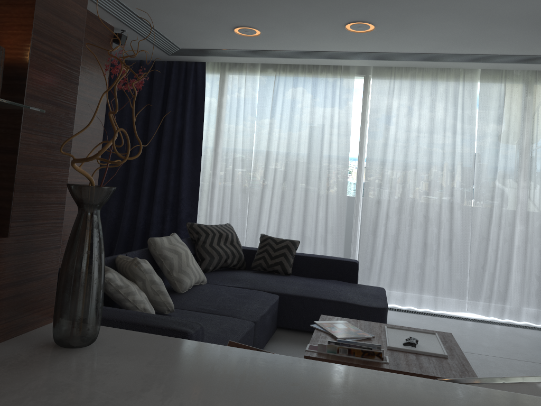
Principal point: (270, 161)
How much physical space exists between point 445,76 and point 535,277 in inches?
87.9

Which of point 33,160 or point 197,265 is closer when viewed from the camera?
point 33,160

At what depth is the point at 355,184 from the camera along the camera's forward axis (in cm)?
526

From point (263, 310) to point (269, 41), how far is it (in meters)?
2.57

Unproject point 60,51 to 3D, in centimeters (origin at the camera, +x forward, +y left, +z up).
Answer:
(109, 49, 26)

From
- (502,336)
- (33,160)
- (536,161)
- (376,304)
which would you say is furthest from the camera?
(536,161)

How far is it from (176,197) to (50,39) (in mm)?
4612

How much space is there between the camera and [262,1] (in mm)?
3595

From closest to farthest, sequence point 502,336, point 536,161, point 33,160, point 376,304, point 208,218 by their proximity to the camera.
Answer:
point 33,160 < point 376,304 < point 502,336 < point 536,161 < point 208,218

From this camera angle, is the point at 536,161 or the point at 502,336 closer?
the point at 502,336

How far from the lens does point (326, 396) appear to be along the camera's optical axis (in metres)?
0.85

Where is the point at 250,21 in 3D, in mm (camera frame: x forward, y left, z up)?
(4054, 177, 1210)

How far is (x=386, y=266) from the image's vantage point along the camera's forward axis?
5.00 meters

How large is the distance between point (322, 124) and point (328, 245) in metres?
1.35

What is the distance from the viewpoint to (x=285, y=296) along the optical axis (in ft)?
12.3

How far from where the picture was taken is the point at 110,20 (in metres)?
4.34

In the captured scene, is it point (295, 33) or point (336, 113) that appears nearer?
point (295, 33)

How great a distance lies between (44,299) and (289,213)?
168 inches

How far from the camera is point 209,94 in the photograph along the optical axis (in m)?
5.62

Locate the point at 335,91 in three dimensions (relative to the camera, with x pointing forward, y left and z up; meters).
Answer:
(5.24, -0.73, 0.78)

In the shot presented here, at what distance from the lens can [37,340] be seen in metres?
1.00

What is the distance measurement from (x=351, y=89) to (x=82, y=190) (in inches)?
128

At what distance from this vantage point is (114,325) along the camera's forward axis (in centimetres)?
203
